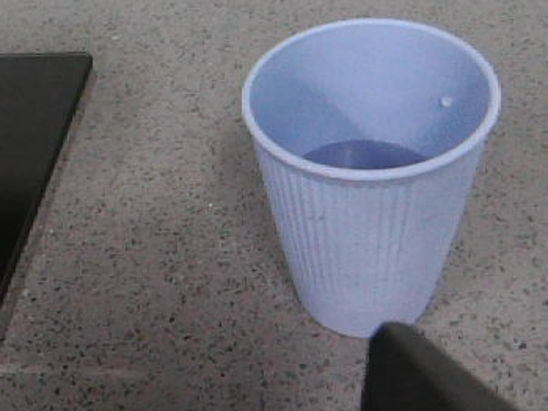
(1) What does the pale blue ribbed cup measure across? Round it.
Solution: around 0.07 m
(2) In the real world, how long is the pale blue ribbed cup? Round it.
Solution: around 0.11 m
